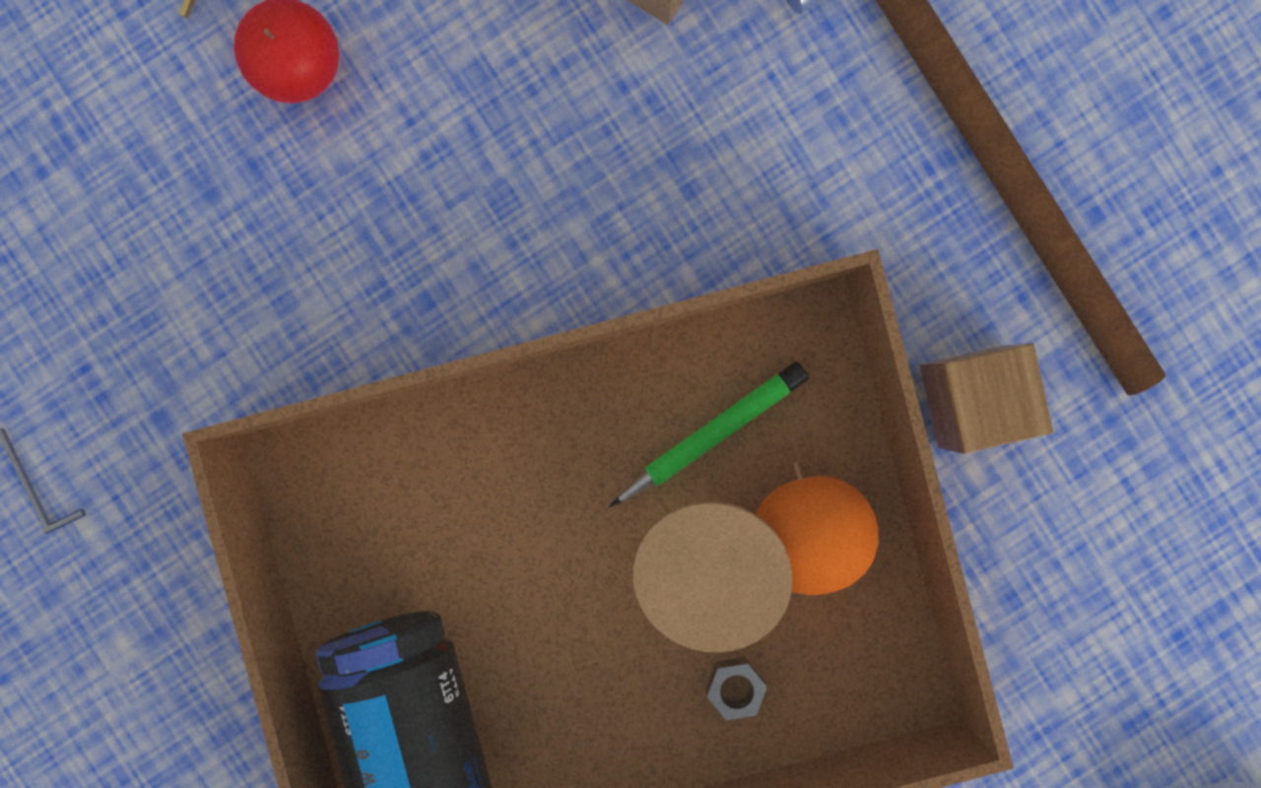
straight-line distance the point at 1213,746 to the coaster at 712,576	34.7 cm
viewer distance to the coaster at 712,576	61.7 cm
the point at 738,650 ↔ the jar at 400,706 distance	21.0 cm
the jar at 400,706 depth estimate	60.2 cm
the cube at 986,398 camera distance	62.7 cm
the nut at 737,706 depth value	66.8 cm
